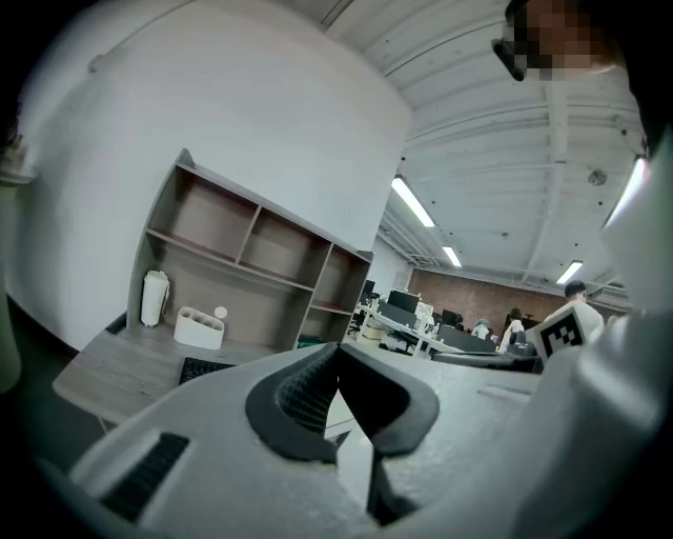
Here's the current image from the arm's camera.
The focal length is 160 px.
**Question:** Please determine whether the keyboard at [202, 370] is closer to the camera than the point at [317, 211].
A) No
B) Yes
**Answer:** B

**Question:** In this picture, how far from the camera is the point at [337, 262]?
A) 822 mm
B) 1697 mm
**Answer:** A

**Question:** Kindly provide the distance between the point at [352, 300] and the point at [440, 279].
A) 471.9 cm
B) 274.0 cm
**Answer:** A

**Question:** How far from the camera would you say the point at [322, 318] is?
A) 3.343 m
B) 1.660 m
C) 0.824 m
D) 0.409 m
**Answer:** C

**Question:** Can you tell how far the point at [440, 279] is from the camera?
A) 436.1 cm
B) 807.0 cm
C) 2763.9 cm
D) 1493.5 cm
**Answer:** A

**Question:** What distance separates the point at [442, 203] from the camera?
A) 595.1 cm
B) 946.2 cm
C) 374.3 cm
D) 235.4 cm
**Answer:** D

